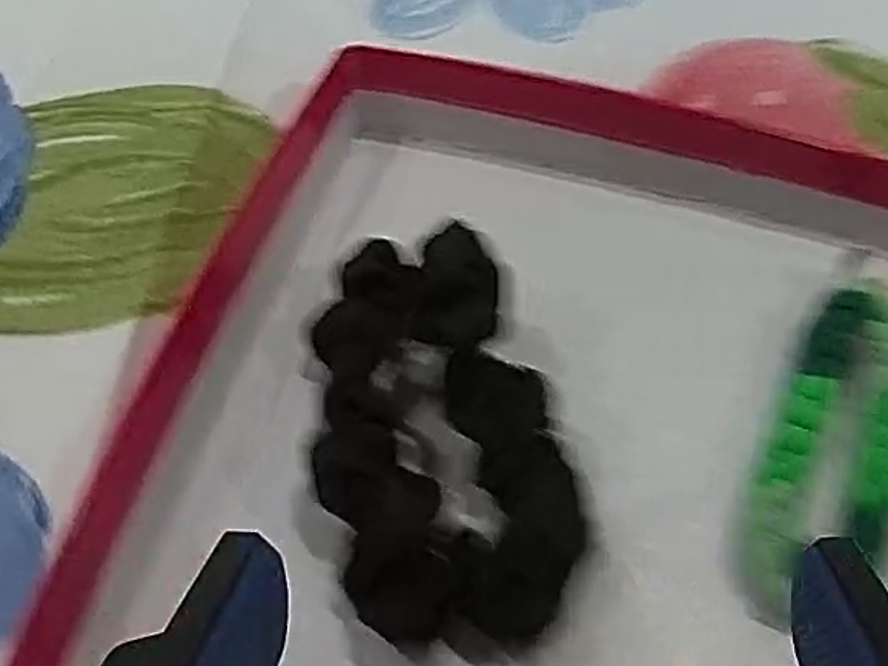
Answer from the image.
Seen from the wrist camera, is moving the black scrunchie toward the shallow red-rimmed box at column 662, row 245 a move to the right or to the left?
Right.

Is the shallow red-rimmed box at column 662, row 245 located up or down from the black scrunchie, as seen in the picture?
Up.

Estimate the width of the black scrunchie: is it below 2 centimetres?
No.

